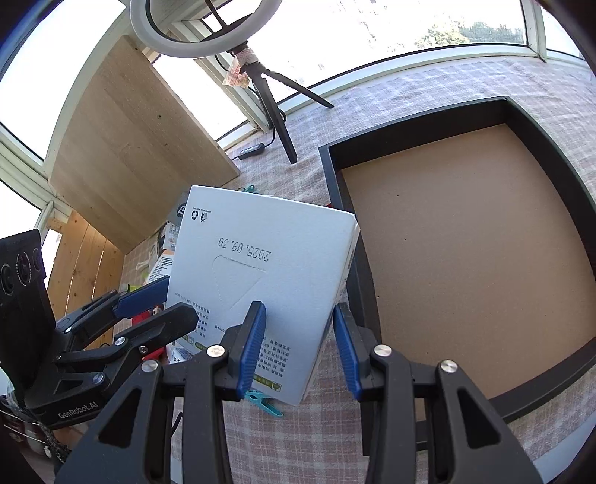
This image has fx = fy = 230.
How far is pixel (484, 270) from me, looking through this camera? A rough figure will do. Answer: About 18 centimeters
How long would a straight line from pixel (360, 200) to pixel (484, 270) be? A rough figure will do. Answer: About 17 centimeters
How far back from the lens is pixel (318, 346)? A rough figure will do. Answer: About 11 centimeters
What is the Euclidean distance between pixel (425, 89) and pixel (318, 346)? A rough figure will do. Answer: About 46 centimeters
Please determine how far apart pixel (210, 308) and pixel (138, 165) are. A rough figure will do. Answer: About 46 centimeters
